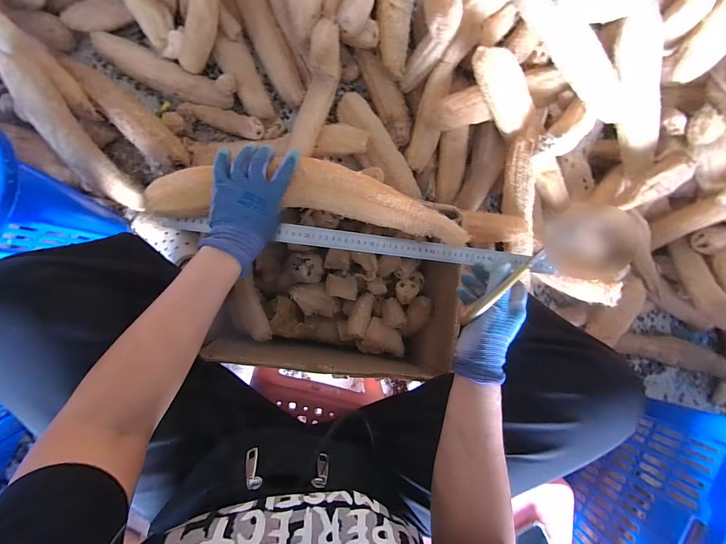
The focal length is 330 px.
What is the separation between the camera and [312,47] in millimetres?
675

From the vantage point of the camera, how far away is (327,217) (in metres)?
0.594

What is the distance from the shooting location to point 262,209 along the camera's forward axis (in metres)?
0.408

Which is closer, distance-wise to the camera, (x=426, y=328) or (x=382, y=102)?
(x=426, y=328)

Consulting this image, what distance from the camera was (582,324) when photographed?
870mm

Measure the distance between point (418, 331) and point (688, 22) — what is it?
2.677ft

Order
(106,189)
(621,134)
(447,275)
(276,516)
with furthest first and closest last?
(621,134) → (106,189) → (447,275) → (276,516)

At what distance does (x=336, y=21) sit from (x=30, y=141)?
2.203ft

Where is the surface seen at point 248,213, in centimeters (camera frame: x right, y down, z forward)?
(-14.1, -7.3, 40.5)

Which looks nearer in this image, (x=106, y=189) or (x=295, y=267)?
(x=295, y=267)

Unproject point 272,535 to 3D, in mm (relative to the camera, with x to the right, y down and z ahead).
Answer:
(-68, 198, 246)

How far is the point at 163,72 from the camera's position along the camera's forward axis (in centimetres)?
71.6

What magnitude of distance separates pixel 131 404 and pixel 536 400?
0.439m

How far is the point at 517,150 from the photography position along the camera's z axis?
27.26 inches

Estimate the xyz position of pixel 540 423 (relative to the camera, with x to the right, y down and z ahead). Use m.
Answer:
(0.213, 0.182, 0.393)

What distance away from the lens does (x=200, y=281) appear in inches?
14.27

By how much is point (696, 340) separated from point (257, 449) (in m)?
1.325

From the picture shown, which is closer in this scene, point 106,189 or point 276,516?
point 276,516

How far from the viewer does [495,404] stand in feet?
1.212

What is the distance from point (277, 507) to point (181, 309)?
21.3 cm

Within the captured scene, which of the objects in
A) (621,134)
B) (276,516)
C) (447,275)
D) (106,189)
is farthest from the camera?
(621,134)

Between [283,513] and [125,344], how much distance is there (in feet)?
0.713

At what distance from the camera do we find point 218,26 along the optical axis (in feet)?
2.268
